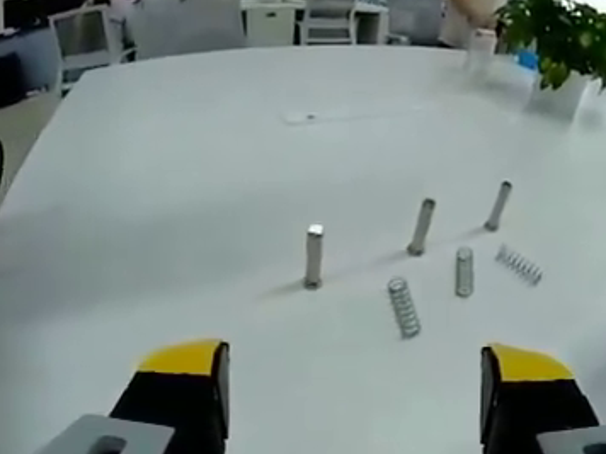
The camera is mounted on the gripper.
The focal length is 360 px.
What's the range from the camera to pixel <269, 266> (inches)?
12.5

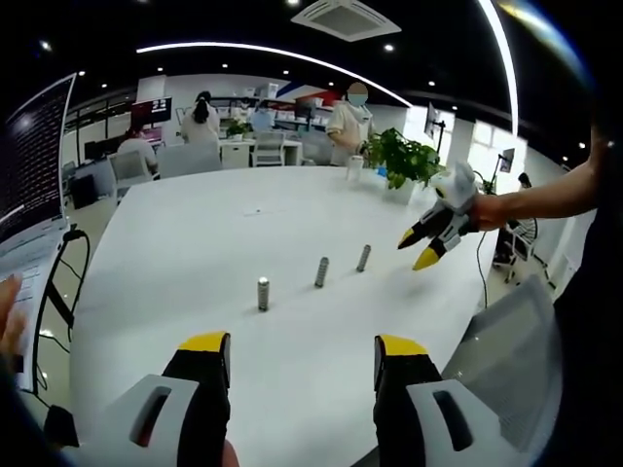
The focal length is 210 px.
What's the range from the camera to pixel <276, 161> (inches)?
118.5

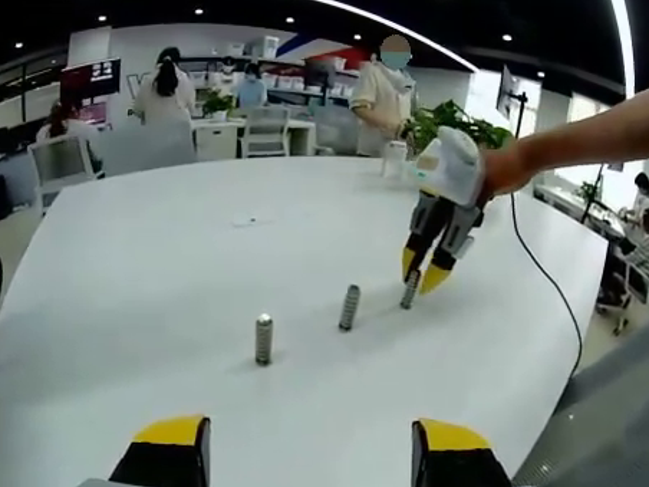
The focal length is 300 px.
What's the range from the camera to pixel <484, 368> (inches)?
12.1

